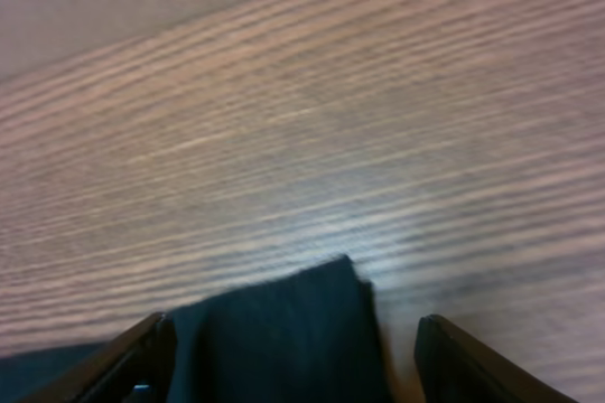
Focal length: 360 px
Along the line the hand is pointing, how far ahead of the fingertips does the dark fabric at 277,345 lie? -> about 3.0 cm
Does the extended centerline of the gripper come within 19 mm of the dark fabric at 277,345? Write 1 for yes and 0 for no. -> 0
